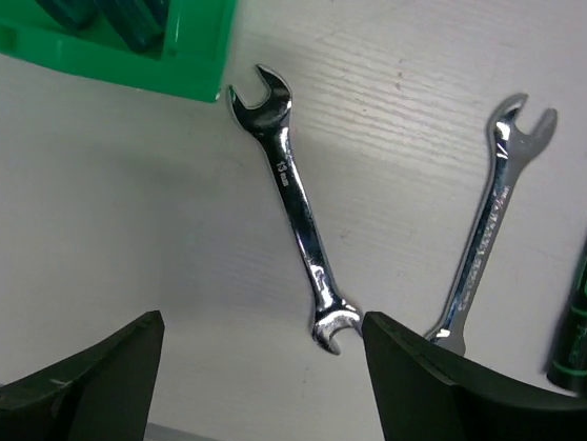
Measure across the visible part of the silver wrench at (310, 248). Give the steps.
Real size ~ 12.9 cm
Edges: (262, 103), (338, 331)
Apparent size = sqrt((338 - 262)**2 + (331 - 103)**2) = 240 px
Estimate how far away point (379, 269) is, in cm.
22.2
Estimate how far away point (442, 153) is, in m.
0.199
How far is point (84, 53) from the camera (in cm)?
12.3
